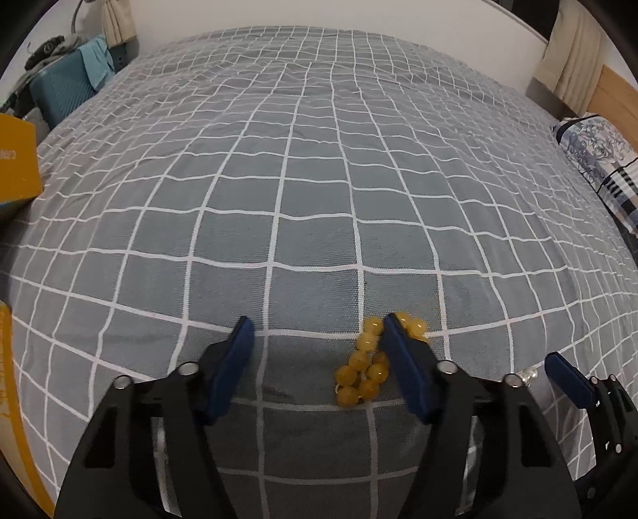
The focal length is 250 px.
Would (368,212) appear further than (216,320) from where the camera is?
Yes

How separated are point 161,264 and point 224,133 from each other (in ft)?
0.536

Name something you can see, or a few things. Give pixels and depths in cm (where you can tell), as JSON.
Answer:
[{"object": "patterned pillow", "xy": [602, 147]}, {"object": "teal suitcase", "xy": [63, 90]}, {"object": "yellow bead bracelet", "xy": [360, 369]}, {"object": "bed", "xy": [319, 179], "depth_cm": 17.6}]

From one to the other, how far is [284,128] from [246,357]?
22.5 cm

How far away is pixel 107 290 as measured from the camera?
10.8 cm

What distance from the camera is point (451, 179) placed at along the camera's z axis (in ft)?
0.662

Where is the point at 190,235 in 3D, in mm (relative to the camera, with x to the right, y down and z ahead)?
(-78, -17, 136)

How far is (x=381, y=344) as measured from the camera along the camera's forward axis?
4.22 inches

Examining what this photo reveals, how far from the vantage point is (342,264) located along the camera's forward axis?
0.437 feet

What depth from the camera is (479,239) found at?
15.9cm

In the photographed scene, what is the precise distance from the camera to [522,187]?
24.5 centimetres

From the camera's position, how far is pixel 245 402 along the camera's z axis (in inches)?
3.65

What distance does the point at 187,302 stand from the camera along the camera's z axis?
0.114m

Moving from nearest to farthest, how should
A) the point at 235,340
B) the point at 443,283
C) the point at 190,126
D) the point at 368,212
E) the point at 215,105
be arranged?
the point at 235,340 < the point at 443,283 < the point at 368,212 < the point at 190,126 < the point at 215,105

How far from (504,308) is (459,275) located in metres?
0.042

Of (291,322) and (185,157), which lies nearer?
(291,322)

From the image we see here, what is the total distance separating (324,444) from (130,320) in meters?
0.116

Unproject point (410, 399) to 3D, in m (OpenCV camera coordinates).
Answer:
(0.032, 0.047, 0.071)
